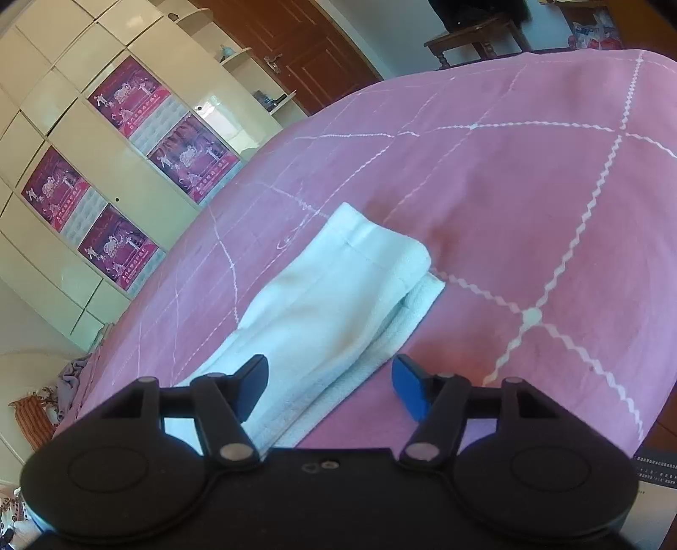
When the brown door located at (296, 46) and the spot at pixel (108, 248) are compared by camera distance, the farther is the brown door located at (296, 46).
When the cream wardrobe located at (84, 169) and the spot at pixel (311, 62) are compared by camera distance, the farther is the spot at pixel (311, 62).
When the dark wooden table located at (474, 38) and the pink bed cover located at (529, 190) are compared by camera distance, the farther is the dark wooden table.
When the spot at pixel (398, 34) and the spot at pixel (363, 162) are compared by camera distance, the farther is the spot at pixel (398, 34).
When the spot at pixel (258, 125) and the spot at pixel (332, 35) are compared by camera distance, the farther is the spot at pixel (332, 35).
